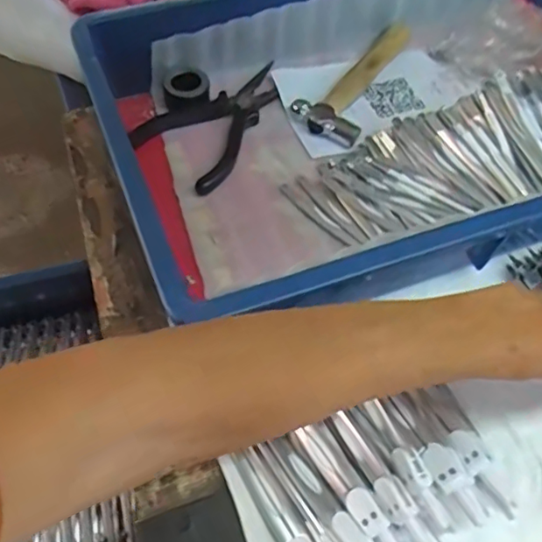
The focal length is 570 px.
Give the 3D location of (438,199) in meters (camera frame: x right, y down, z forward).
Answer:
(0.119, -0.051, 0.408)

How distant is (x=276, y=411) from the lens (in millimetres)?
227

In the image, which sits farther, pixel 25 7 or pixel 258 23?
pixel 25 7

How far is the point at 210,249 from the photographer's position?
1.342 feet

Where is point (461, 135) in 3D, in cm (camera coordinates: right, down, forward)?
(13.9, -9.9, 41.9)

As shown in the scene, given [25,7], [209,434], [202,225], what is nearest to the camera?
[209,434]

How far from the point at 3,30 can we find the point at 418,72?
0.49 meters

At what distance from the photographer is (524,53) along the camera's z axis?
1.558 feet

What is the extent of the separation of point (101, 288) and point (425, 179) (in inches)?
9.62

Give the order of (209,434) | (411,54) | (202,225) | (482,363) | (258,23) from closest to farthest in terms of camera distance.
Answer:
(209,434), (482,363), (202,225), (258,23), (411,54)

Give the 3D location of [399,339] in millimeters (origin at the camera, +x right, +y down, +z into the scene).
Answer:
(55, 29, 244)

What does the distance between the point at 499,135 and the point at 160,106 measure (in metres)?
0.27

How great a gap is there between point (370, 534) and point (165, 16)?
401mm

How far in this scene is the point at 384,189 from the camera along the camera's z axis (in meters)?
0.41

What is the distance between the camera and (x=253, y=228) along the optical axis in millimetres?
410

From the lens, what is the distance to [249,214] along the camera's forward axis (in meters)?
0.42

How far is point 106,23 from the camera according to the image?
43.7 centimetres

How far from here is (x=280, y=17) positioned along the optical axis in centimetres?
48.6

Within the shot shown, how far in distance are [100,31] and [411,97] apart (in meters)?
0.26

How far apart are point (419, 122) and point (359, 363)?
0.26 m

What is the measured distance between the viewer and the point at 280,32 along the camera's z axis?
1.624ft

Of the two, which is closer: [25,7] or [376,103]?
[376,103]

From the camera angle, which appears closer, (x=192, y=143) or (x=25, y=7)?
(x=192, y=143)
